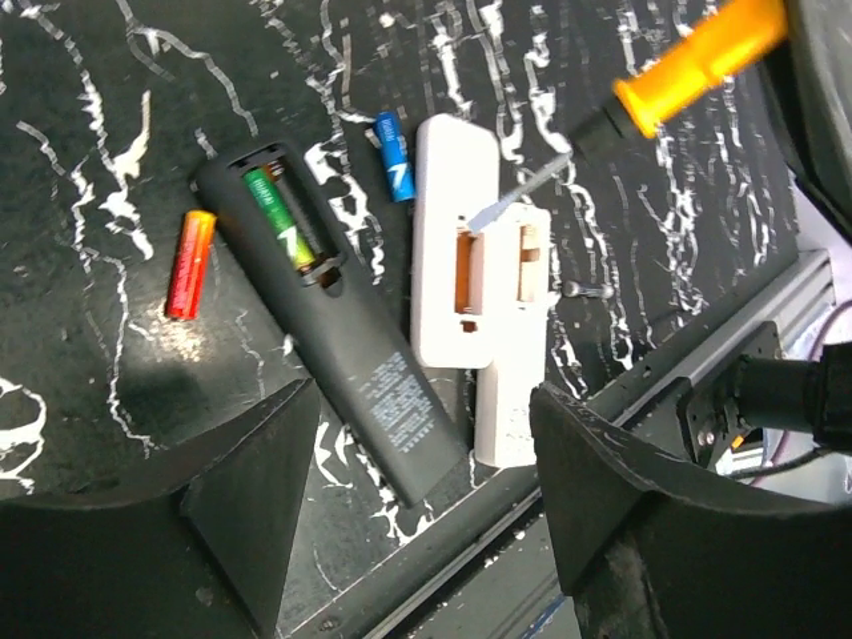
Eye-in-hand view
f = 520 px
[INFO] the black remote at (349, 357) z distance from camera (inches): 9.1
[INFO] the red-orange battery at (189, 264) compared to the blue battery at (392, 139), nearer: red-orange battery
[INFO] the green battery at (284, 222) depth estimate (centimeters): 21.2
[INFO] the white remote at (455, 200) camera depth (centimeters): 26.8
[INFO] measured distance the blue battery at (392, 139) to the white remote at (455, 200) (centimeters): 4.4
